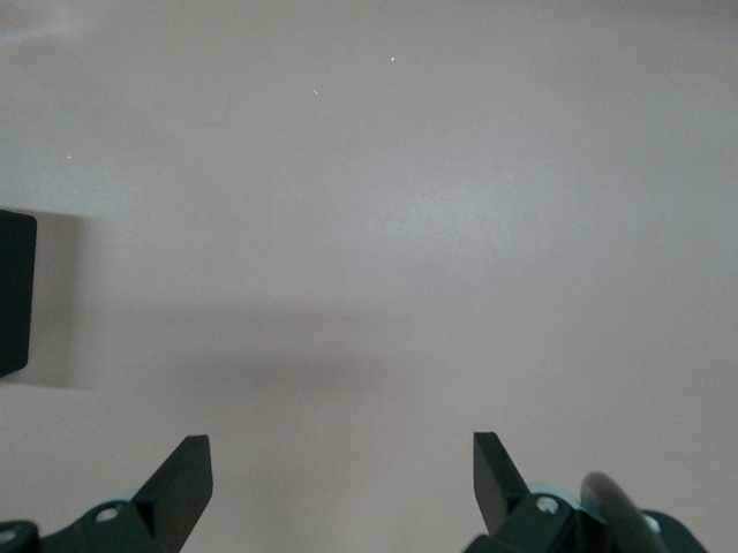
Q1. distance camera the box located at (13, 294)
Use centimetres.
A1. 60.2 cm

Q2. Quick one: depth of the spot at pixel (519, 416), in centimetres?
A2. 63.3 cm

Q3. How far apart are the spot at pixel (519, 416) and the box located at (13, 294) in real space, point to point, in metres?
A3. 0.721 m

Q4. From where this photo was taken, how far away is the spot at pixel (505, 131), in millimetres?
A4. 612 mm

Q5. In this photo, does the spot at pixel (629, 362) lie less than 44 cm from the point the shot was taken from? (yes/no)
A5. no

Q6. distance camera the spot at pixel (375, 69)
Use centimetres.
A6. 61.2 cm

